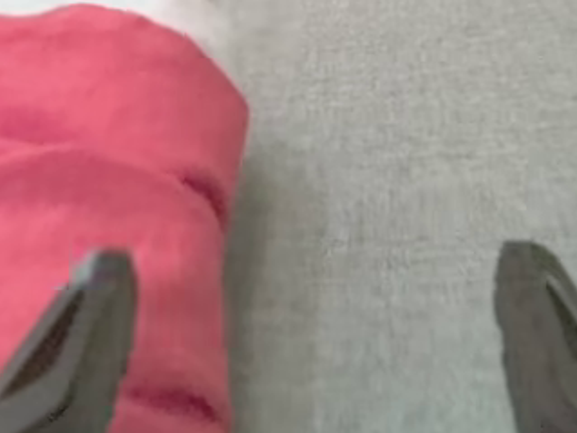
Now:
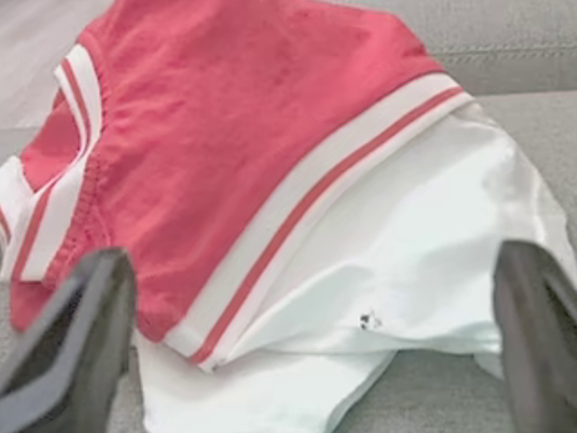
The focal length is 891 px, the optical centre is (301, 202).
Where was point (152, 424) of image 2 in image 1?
out of view
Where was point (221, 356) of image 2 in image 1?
out of view
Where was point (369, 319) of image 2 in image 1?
out of view
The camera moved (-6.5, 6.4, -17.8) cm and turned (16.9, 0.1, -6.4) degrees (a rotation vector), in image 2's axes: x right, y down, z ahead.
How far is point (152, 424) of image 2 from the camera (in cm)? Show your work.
In image 1: out of view, so can't triangulate
Depth by eye ≈ 24.4 cm
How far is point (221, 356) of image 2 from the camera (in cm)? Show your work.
In image 1: out of view, so can't triangulate
Depth by eye ≈ 25.9 cm
